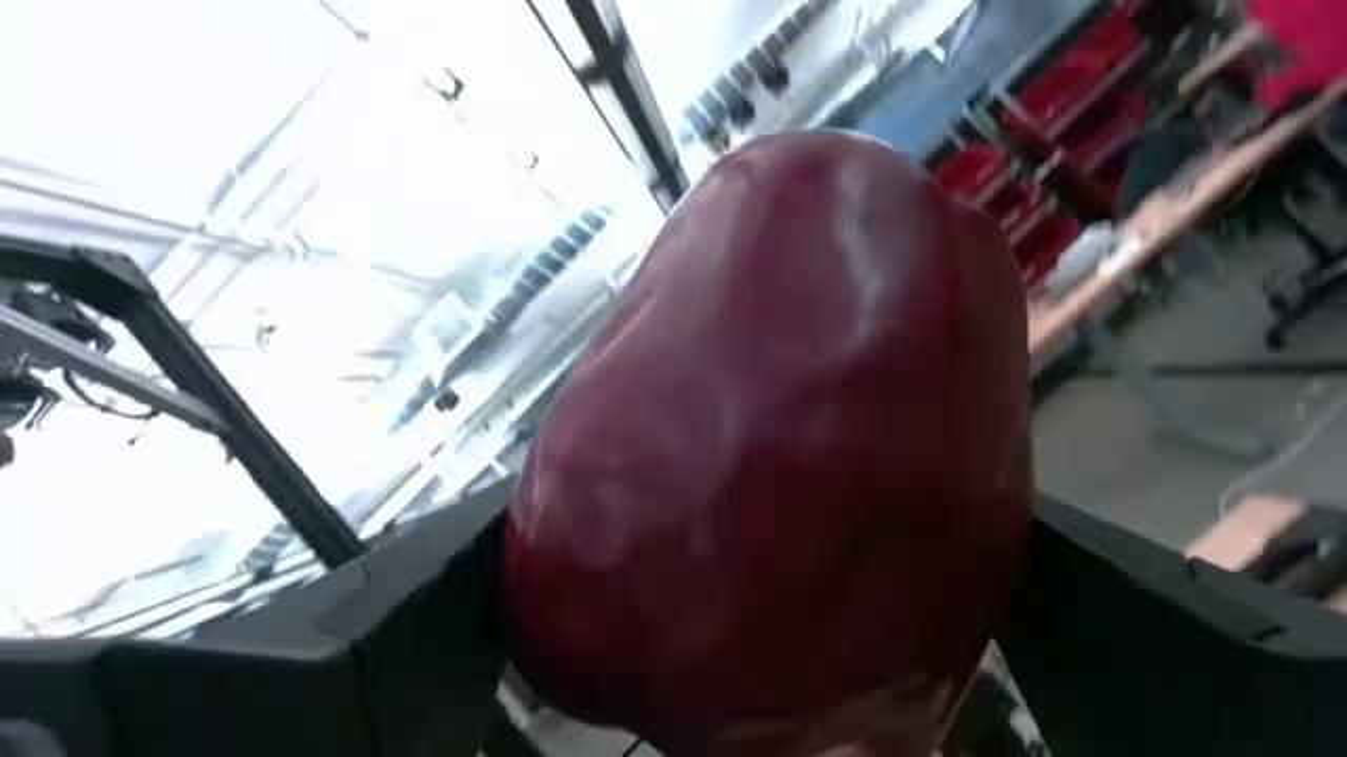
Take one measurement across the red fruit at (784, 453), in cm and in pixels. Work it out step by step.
Physical span ~ 5.8 cm
Endpoints: (576, 367), (1021, 551)
Span in pixels = sqrt((1021 - 576)**2 + (551 - 367)**2) = 482 px
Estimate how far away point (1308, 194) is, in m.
2.90
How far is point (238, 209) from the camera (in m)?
2.60
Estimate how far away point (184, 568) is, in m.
3.86
